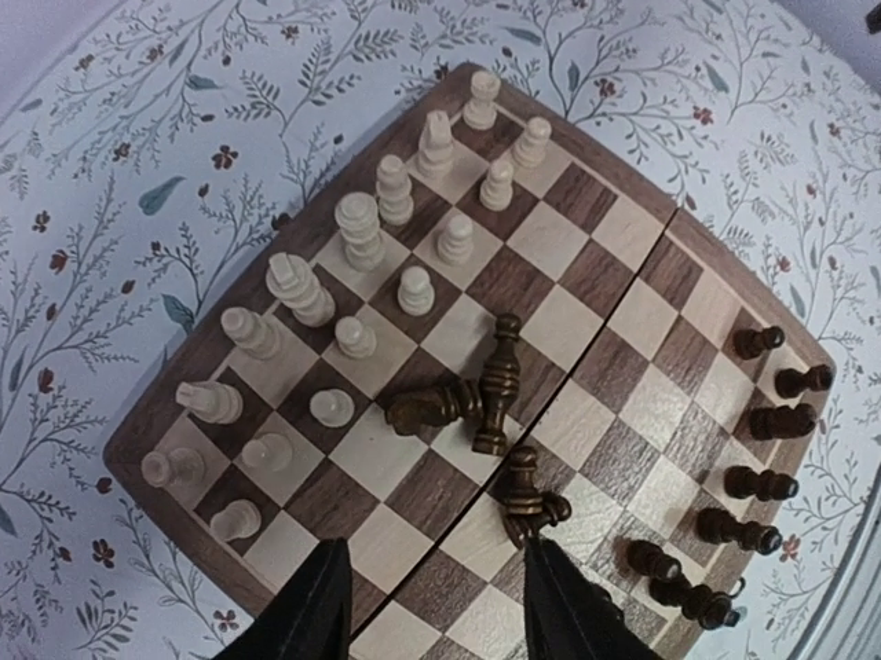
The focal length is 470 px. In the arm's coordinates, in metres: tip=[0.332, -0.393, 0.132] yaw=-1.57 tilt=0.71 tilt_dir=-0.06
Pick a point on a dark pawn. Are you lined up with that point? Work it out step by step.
Dark pawn: at (745, 481)
Spot straight below the gripper: (427, 507)
Error right in the image ~ 0.147 m
Error up in the image ~ 0.001 m
Image right, in the arm's axes = (cos(yaw), sin(yaw)) = (cos(-1.57), sin(-1.57)) = (0.001, -1.000)
Image up, in the arm's axes = (-sin(yaw), cos(yaw)) = (1.000, 0.001)
Move = error right * image right + error up * image up = 0.147 * (0.001, -1.000) + 0.001 * (1.000, 0.001) = (0.001, -0.147) m
Target = tip + move = (0.332, -0.393) + (0.001, -0.147) = (0.333, -0.540) m
Length of the move = sqrt(0.001**2 + (-0.147)**2) = 0.147 m
Lined up (within 0.02 m)? 0.147 >= 0.02, so no
